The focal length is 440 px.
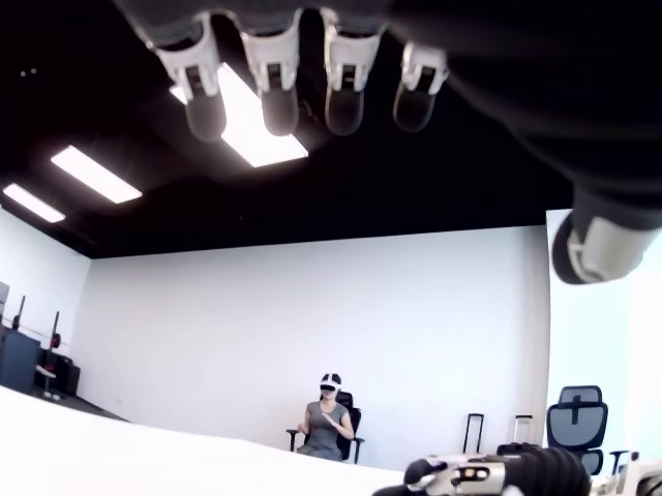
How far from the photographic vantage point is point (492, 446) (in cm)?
331.8

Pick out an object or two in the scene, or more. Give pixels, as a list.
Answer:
- seated person (329,419)
